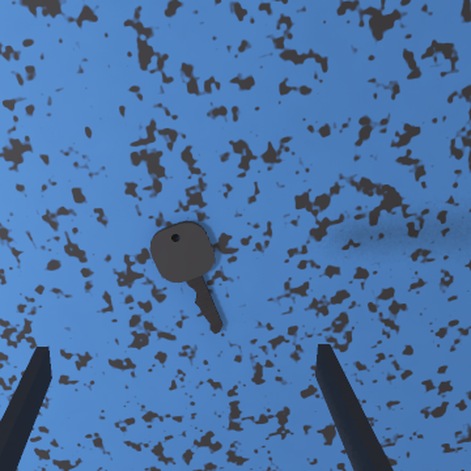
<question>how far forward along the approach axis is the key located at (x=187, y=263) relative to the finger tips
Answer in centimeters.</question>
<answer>Around 9 centimeters to go.</answer>
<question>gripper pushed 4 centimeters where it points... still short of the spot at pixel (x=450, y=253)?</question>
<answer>yes</answer>
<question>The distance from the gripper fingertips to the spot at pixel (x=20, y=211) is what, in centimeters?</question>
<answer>12 centimeters.</answer>
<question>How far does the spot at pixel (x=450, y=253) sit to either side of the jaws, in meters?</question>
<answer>Roughly 0.13 meters right for the spot at pixel (x=450, y=253).</answer>
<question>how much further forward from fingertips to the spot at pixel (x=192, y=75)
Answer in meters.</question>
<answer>About 0.09 meters along the axis.</answer>
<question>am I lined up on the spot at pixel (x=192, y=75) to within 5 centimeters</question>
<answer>no</answer>
